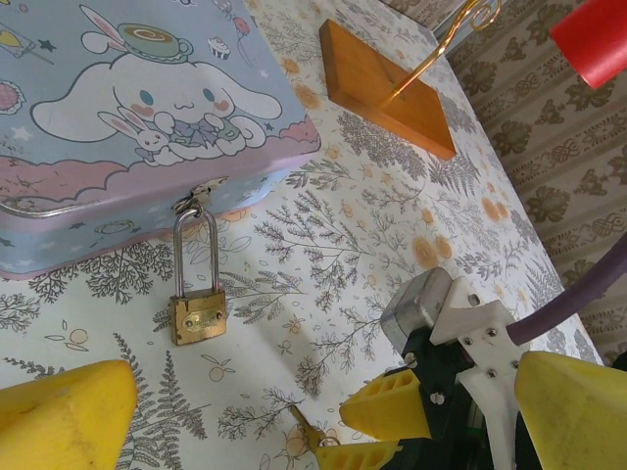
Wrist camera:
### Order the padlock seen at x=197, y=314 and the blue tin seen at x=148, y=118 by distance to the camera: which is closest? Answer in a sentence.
The blue tin is closest.

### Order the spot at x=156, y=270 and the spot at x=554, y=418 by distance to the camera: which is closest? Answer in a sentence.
The spot at x=554, y=418 is closest.

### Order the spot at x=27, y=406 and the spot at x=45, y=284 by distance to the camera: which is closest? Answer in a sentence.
The spot at x=27, y=406 is closest.

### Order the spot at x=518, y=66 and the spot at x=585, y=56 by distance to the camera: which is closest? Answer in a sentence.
The spot at x=585, y=56 is closest.

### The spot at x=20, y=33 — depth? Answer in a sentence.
The camera is 15.0 cm from the spot at x=20, y=33.

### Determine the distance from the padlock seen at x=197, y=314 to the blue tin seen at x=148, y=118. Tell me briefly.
approx 10.2 cm

